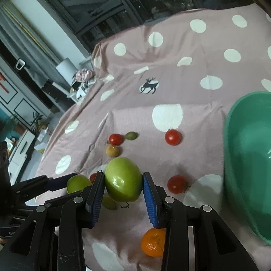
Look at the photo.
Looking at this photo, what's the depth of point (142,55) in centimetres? 51
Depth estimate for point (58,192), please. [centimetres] 26
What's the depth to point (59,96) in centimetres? 122
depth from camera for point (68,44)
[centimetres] 98
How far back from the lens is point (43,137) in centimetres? 89
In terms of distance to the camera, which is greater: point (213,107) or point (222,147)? point (213,107)
